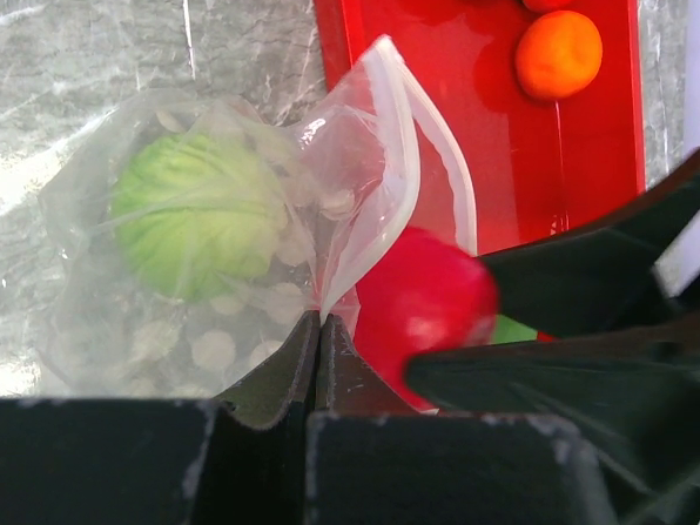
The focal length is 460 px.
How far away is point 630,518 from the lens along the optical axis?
134 millimetres

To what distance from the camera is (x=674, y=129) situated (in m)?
0.58

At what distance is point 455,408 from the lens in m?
0.16

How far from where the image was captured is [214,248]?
26.6cm

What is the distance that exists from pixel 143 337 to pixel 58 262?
7.2 centimetres

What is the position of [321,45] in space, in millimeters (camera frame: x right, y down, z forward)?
(-22, -166, 352)

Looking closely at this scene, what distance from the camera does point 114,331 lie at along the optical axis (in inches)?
11.99

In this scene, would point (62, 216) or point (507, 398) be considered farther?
point (62, 216)

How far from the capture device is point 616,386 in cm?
13.3

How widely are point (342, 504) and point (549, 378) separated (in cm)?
12.9

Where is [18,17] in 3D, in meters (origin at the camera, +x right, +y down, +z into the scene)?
(-0.196, -0.145, 0.269)

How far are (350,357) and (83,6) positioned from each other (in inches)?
11.97

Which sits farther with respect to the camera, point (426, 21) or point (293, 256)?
point (426, 21)

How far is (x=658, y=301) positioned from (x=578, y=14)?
0.33m

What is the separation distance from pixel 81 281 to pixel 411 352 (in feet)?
0.77

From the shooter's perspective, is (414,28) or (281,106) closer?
(281,106)

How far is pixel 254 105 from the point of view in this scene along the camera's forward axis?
33.6cm

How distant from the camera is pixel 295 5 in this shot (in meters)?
0.34

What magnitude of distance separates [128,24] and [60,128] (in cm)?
8.1

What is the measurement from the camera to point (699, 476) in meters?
0.12

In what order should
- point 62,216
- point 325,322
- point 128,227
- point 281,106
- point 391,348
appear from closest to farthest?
point 325,322
point 391,348
point 128,227
point 62,216
point 281,106

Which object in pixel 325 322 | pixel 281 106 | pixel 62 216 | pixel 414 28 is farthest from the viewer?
pixel 414 28

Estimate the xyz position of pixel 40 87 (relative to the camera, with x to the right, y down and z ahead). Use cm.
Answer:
(-18.9, -10.7, 27.6)
